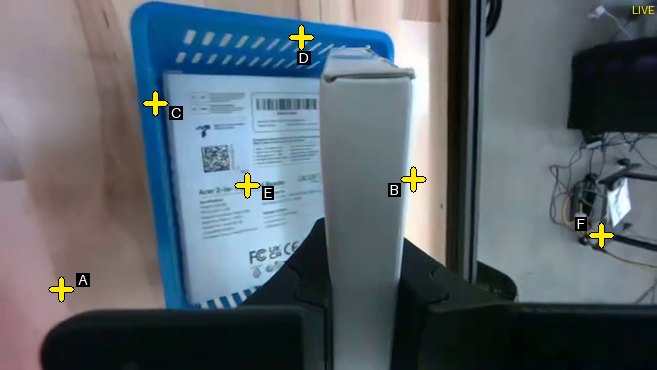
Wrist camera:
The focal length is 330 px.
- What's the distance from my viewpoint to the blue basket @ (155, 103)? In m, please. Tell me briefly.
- I'd estimate 0.115 m.
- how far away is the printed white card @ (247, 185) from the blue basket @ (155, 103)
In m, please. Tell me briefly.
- Looks like 0.071 m.
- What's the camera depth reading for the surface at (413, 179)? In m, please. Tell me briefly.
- Close to 0.272 m.
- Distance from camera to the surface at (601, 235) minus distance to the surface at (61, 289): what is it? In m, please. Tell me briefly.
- Approximately 2.296 m.
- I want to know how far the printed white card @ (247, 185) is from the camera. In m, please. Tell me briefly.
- Approximately 0.177 m.
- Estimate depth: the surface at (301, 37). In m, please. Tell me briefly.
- About 0.143 m from the camera.
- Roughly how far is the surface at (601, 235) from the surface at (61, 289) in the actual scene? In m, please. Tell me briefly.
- 3.165 m or so.
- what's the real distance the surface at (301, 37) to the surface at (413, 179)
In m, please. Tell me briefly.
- 0.164 m
